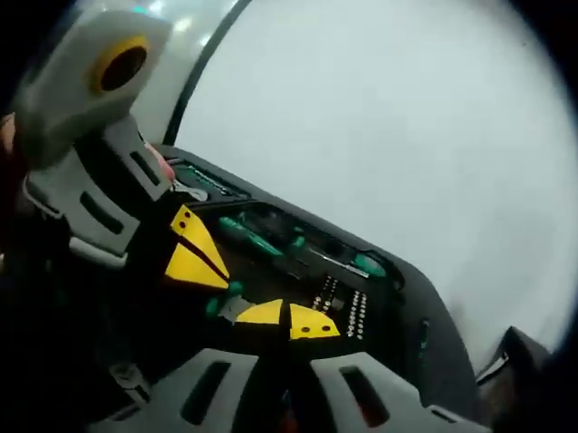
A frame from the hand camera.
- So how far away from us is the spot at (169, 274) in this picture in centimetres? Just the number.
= 7.7
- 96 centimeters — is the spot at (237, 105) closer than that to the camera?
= yes
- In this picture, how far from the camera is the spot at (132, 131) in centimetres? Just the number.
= 8.0
